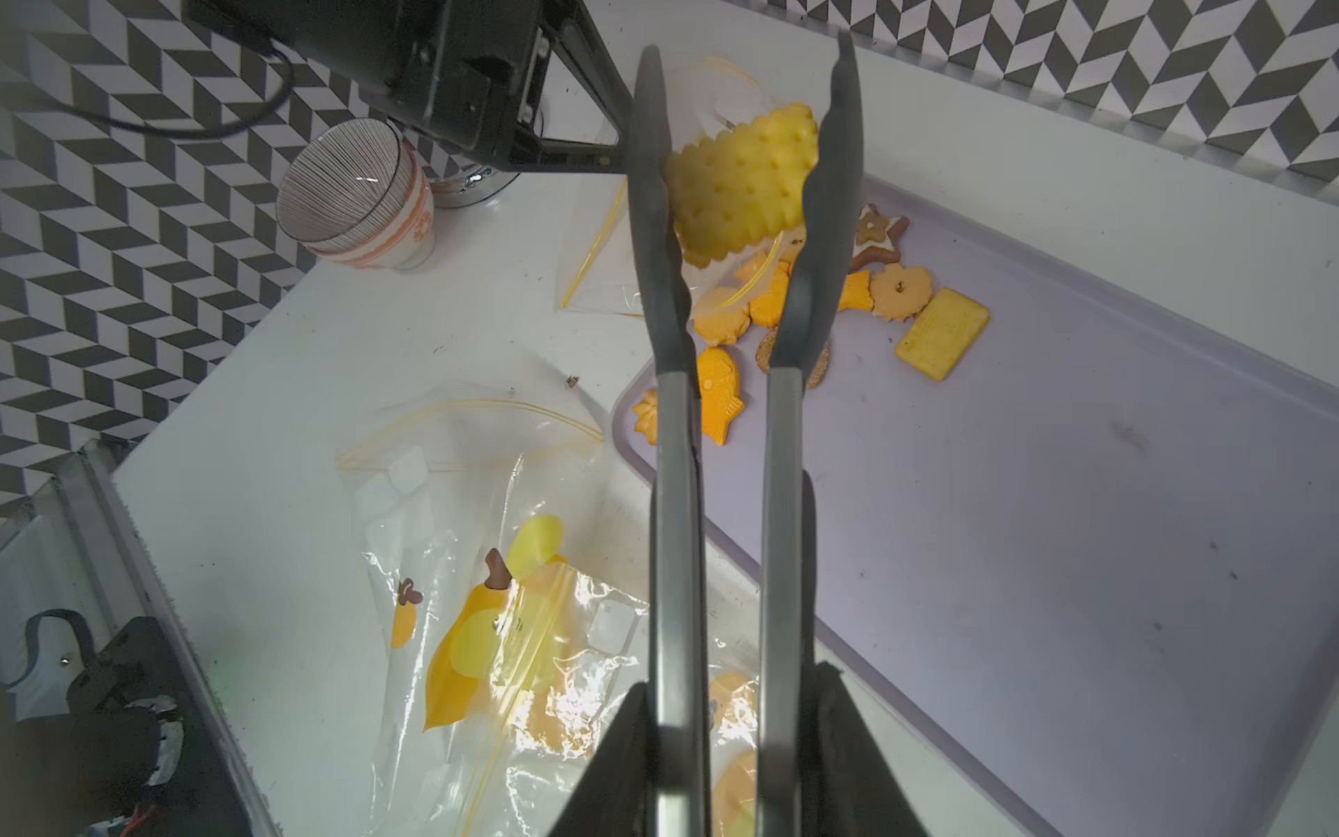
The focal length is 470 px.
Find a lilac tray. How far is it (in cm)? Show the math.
Position in the image: (1081, 507)
Edge pixels: (954, 761), (1160, 308)
Apparent size = √((1160 − 954)² + (761 − 308)²) = 498 px
True size ≈ 28.0 cm
Distance = focal length × true size / apparent size = 470 × 28.0 / 498 = 26.4 cm
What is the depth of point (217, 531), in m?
0.382
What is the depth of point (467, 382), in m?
0.375
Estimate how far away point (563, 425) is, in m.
0.342
